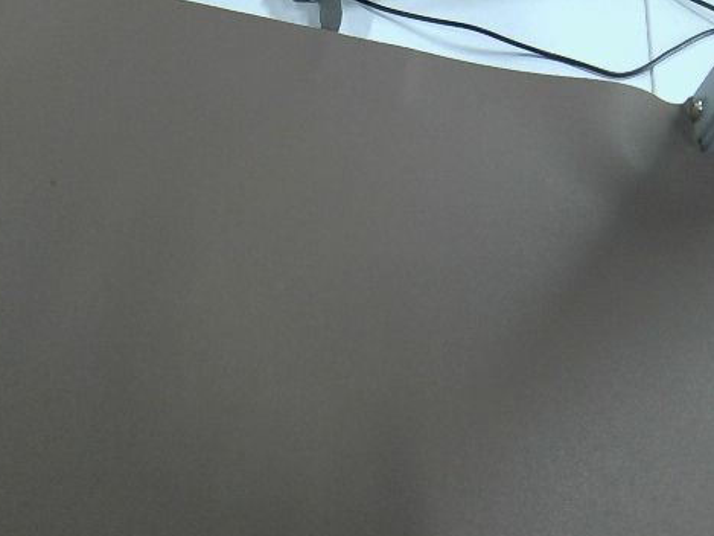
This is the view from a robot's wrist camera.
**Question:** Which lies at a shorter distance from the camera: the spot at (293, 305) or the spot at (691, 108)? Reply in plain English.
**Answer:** The spot at (293, 305) is closer to the camera.

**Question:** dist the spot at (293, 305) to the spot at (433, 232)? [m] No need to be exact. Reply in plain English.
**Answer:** Around 0.06 m, point to point.

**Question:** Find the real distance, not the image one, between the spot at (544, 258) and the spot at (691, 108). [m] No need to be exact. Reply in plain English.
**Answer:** Roughly 0.11 m.

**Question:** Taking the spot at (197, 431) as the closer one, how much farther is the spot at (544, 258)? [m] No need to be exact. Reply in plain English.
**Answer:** Roughly 0.05 m farther from the camera.

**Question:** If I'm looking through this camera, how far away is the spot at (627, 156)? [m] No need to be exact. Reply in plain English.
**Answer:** Roughly 0.30 m.

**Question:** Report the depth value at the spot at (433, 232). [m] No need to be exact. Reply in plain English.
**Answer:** The spot at (433, 232) sits about 0.27 m away.

